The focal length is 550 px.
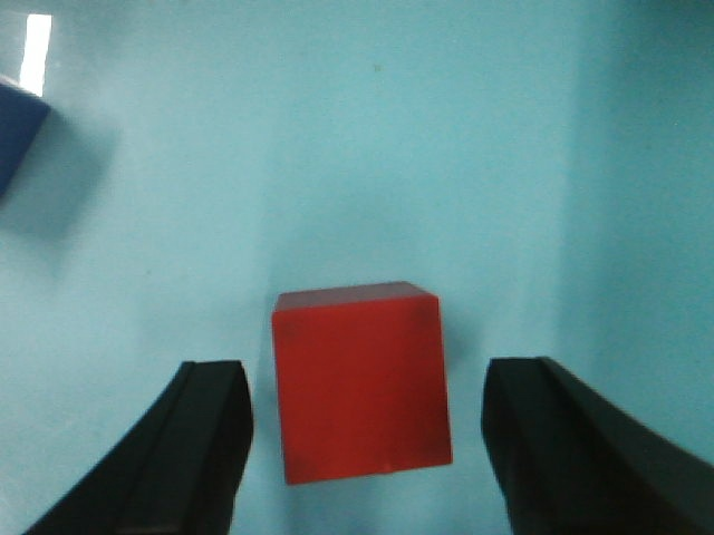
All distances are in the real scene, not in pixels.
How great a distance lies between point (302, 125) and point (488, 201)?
0.055m

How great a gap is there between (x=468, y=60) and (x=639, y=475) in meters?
0.116

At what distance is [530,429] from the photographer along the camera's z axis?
3.60 inches

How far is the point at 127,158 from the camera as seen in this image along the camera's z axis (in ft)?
0.479

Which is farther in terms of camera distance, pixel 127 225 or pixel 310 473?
pixel 127 225

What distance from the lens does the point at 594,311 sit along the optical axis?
0.157m

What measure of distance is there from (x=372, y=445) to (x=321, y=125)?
8.3 cm

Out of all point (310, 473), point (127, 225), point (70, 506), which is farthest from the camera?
point (127, 225)

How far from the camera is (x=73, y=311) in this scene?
146mm

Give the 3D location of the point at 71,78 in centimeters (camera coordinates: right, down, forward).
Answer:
(-7.4, -4.4, 14.4)

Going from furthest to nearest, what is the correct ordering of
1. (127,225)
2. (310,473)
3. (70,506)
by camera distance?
(127,225) > (310,473) > (70,506)

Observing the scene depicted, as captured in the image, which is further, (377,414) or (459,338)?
(459,338)

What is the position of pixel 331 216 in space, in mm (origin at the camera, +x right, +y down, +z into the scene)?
(-7, -9, 151)

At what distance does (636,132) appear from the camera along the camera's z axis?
15.8 cm

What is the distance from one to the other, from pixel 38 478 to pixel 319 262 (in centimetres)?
9.3

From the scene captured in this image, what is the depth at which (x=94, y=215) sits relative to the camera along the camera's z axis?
0.146 metres

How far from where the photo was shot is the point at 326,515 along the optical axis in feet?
0.500

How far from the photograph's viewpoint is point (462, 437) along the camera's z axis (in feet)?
0.508

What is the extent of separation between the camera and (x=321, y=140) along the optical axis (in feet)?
0.492

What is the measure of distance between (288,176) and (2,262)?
7.7cm

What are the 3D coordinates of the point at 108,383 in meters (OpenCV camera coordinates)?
(-0.066, 0.036, 0.147)

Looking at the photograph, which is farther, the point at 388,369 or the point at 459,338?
the point at 459,338

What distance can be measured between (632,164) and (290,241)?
99 mm
